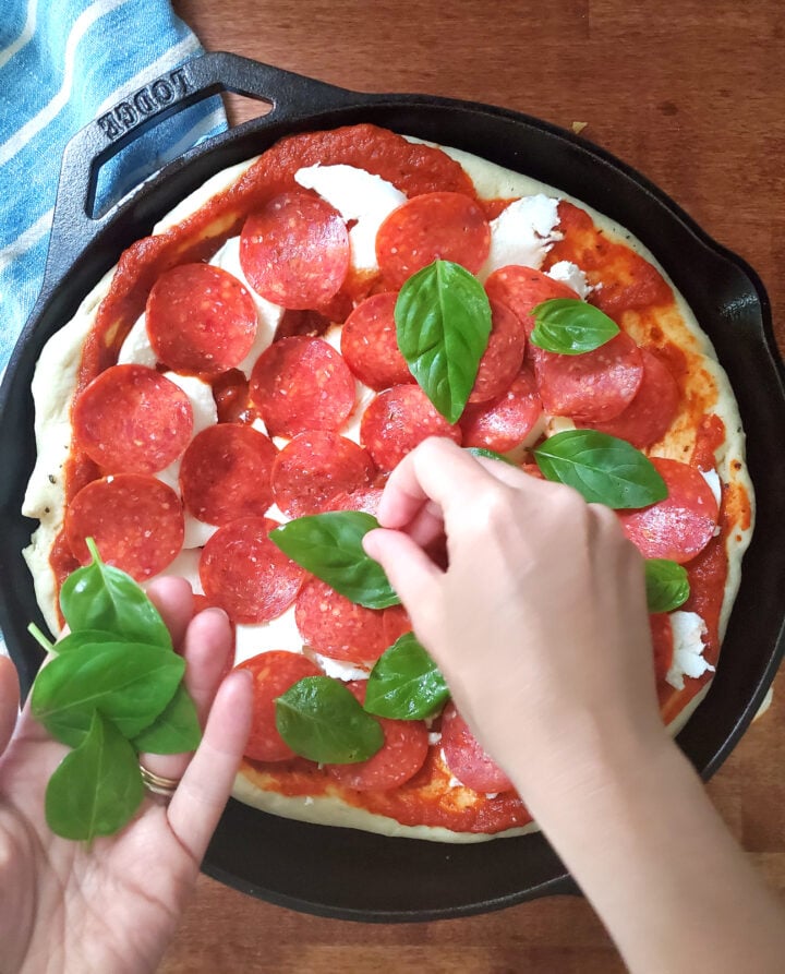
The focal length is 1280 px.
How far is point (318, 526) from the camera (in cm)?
48.3
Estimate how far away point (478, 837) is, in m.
0.523
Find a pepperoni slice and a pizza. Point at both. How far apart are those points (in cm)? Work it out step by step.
Pepperoni slice: pixel (132, 420), depth ≈ 50.8 cm
Pizza: pixel (335, 408), depth ≈ 51.8 cm
Difference across the image ≈ 8.0 cm
Depth difference = 51.8 − 50.8 = 1.0 cm
Distance = √(difference across the image² + depth difference²) = √(8.0² + 1.0²) = 8.1 cm
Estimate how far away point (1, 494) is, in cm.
52.2
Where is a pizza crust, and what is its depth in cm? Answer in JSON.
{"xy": [677, 445], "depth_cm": 53.1}
